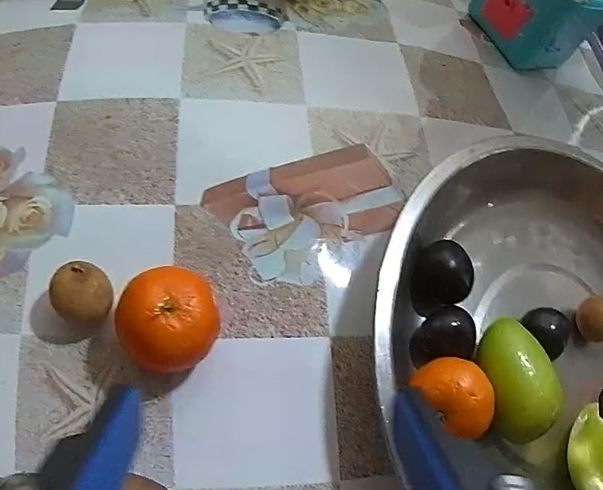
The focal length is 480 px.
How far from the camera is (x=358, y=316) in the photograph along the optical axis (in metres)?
0.208

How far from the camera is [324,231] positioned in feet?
0.722

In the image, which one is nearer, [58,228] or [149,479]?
[149,479]

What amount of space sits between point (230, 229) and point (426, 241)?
88 mm

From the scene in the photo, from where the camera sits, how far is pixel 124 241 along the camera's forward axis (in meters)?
0.199

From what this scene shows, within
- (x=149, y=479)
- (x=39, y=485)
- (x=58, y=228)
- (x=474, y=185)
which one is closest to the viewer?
(x=39, y=485)

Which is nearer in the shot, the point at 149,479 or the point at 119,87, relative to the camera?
the point at 149,479

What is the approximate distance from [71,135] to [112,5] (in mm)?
104

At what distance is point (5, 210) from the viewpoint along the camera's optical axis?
193 millimetres

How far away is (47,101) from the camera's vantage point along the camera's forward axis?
0.714ft

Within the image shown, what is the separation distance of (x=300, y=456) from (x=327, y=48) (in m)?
0.223

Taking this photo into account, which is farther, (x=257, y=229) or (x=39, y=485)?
(x=257, y=229)

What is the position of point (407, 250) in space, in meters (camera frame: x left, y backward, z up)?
(-0.043, -0.190, -0.002)

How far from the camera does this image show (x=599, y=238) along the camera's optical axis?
0.830 feet

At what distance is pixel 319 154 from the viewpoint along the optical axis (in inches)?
9.31

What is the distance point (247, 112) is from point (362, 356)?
13.2 cm

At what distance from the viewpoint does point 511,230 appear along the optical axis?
24.3 centimetres

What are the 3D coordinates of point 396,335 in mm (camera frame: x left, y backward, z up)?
(-40, -193, -37)

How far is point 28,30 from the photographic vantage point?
0.771 feet

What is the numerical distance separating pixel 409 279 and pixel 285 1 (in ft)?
0.655

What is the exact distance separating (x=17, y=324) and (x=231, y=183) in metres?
0.116

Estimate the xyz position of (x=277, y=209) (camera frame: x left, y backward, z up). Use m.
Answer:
(0.011, -0.219, 0.016)

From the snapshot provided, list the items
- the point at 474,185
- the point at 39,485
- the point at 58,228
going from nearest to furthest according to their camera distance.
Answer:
the point at 39,485 → the point at 58,228 → the point at 474,185
